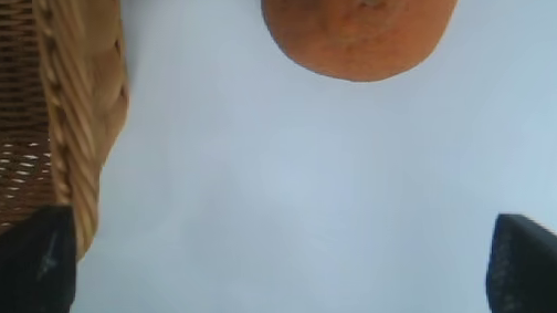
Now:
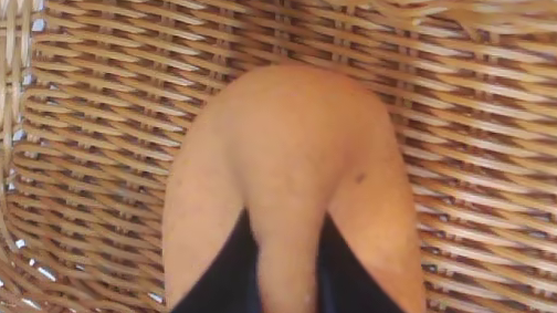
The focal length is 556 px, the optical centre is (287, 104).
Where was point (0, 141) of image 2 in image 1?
out of view
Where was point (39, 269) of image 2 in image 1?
out of view
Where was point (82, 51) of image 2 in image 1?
out of view
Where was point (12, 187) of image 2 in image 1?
out of view
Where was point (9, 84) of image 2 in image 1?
out of view
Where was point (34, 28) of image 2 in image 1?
out of view
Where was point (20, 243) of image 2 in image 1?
out of view
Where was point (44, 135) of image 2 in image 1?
out of view
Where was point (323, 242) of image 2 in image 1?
on the gripper
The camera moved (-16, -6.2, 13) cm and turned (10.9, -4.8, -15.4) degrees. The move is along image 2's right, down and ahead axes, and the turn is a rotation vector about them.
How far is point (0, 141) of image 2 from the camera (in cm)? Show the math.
Same point in image 1: out of view, so can't triangulate
Depth ≈ 21.1 cm
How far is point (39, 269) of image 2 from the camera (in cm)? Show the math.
Same point in image 1: out of view, so can't triangulate
Depth ≈ 21.1 cm
